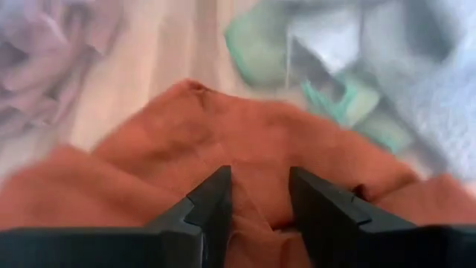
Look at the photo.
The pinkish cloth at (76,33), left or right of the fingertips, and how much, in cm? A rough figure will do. About 24cm left.
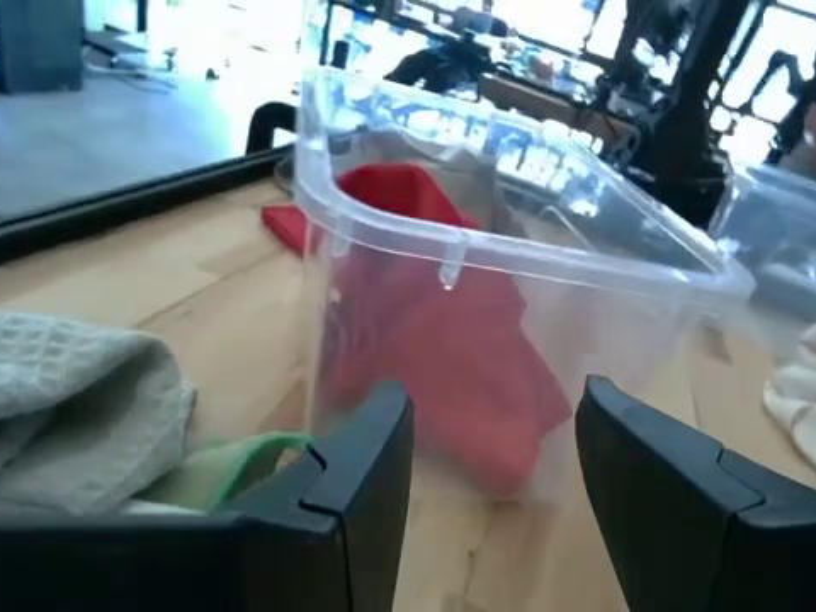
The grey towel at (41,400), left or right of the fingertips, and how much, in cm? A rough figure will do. About 14cm left.
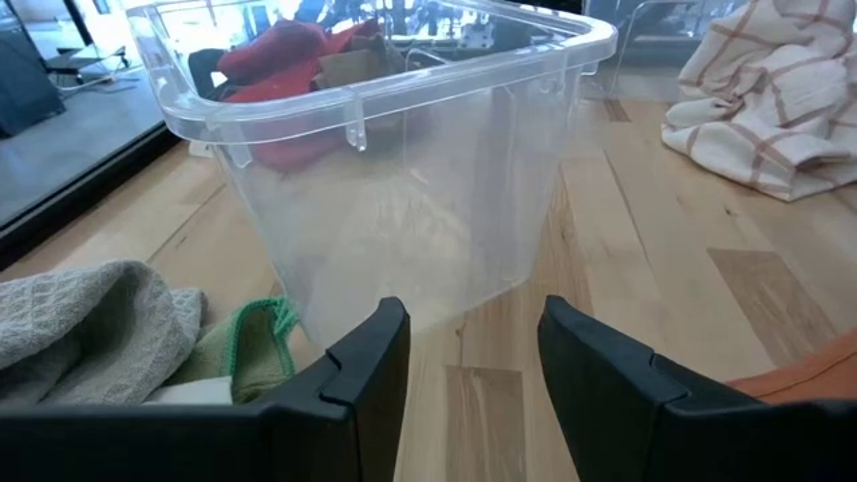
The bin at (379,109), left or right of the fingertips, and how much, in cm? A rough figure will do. About 3cm left.
